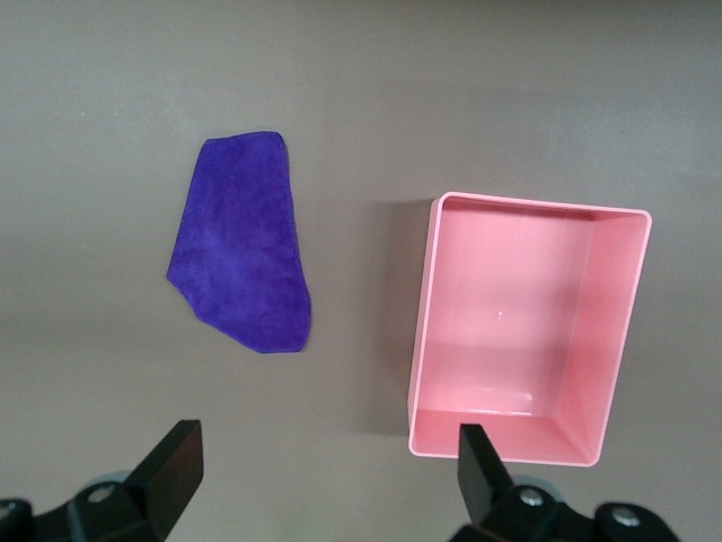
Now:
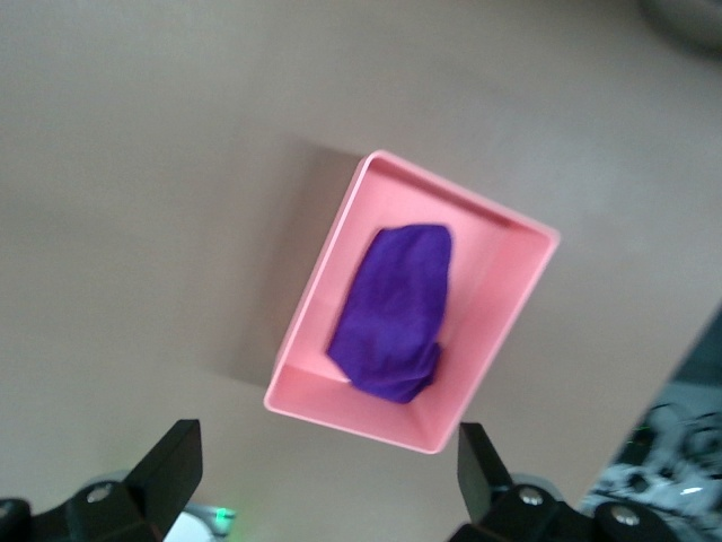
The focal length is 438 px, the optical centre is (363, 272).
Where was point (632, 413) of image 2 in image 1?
out of view
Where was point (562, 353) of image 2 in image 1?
[700, 328]
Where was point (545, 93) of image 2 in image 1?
[588, 82]
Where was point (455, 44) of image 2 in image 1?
[486, 73]
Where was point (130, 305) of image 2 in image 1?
[270, 389]
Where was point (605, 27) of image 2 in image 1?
[629, 1]
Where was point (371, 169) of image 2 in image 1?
[445, 209]
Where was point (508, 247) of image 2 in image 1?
[601, 238]
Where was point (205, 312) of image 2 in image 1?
[334, 378]
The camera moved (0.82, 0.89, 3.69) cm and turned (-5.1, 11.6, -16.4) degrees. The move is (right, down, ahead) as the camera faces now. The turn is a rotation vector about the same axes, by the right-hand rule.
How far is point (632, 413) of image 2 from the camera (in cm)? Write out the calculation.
In image 1: out of view, so can't triangulate
Estimated depth ≈ 73.0 cm
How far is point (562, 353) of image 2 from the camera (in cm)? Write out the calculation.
In image 1: (700, 328)
Lens distortion: small
Without the rotation = (700, 328) rotated by (5.1, -11.6, 16.4) degrees = (554, 354)
Shift in x = 554 − 562 = -8 px, too small to triangulate
Estimated depth ≈ 67.0 cm
